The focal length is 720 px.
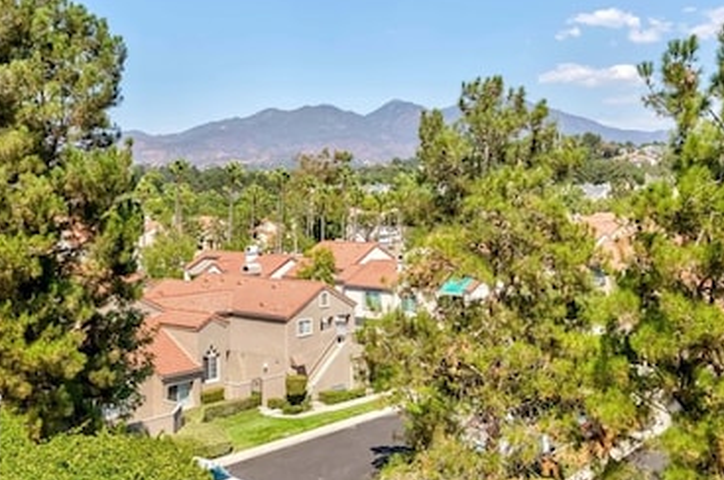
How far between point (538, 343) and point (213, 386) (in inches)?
983

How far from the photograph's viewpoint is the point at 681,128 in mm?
9055

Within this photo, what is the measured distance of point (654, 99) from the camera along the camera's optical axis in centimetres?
932

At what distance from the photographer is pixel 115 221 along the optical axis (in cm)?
1628

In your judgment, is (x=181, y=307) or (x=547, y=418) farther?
(x=181, y=307)

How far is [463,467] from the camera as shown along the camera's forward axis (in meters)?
13.5

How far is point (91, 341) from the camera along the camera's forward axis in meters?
17.3

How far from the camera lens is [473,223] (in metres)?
13.8

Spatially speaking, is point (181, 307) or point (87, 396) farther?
point (181, 307)

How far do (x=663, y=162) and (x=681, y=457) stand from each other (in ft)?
11.5

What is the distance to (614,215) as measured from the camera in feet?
31.8

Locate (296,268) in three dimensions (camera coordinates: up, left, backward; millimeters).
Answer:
(-1998, 4812, -52461)

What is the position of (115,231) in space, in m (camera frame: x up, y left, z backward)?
(0.21, 5.62, -16.27)

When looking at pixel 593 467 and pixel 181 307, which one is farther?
pixel 181 307

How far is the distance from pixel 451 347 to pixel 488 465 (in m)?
2.17

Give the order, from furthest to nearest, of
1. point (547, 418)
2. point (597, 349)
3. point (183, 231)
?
point (183, 231)
point (547, 418)
point (597, 349)

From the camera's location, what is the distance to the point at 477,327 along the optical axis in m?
14.2

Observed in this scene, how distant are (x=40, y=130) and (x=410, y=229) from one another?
29.5 feet

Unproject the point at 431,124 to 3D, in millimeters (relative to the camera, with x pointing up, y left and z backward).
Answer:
(2858, -1711, -17768)

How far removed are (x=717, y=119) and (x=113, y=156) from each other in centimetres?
1242

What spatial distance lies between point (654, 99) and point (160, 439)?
9.19 meters

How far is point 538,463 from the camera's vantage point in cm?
1407

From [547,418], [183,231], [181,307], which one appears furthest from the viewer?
[183,231]
